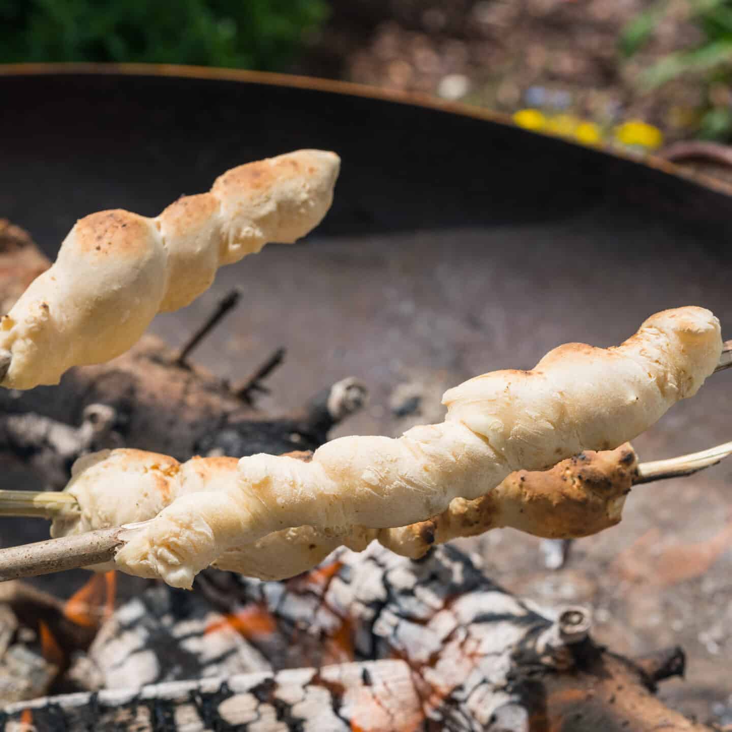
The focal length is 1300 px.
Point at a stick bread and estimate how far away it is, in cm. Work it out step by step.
Pixel: (437, 452)
Endpoints: (116, 561), (718, 351)
Size in the image = sqrt((718 - 116)**2 + (561 - 351)**2) = 638 px
Real size ~ 21.6 cm
Distance from the camera = focal length * real size / size in the image = 1300 * 21.6 / 638 = 44.0 cm
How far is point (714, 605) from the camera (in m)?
0.669
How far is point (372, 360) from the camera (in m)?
0.792
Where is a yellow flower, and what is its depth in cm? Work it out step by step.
Pixel: (639, 134)
Endpoints: (615, 130), (662, 139)
Size in the image = sqrt((662 - 615)**2 + (139 - 130)**2) = 48 px
Real size ~ 4.6 cm
Distance from the camera = focal length * real size / size in the image = 1300 * 4.6 / 48 = 124.6 cm
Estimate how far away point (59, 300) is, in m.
0.478
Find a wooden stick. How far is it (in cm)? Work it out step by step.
Pixel: (209, 325)
Endpoints: (176, 363), (239, 288)
Size in the image = sqrt((239 - 176)**2 + (363 - 288)**2) = 98 px
Real size ~ 5.0 cm
Distance from the camera = focal length * real size / size in the image = 1300 * 5.0 / 98 = 66.3 cm
